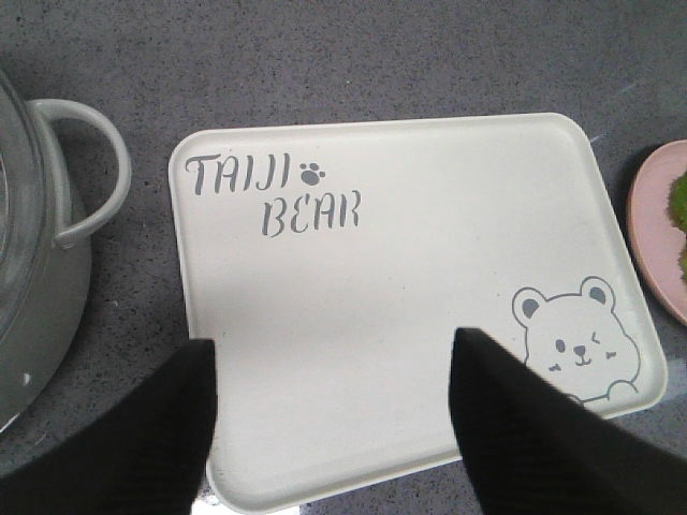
Report the depth difference of pixel x=303, y=441 with respect to pixel x=53, y=215. In inches, please.
The extra depth of pixel x=303, y=441 over pixel x=53, y=215 is 4.5 inches.
How far does the camera sit from pixel x=326, y=32? In inches, please.
The distance between the camera and pixel x=326, y=32 comes out to 18.2 inches.
How far is it from pixel x=402, y=499 over to pixel x=303, y=441? In inches, please.
The estimated distance from pixel x=303, y=441 to pixel x=402, y=499 is 3.1 inches.
Which object lies further away from the lens, pixel x=501, y=314 or pixel x=402, y=499?
When pixel x=501, y=314 and pixel x=402, y=499 are compared by camera distance, the farther is pixel x=501, y=314.
Guess how far pixel x=348, y=251 is from the lens. In inches, please.
Pixel x=348, y=251 lies at roughly 15.9 inches from the camera.
Range to pixel x=28, y=343? In inches, please.
Pixel x=28, y=343 appears at a camera distance of 9.5 inches.
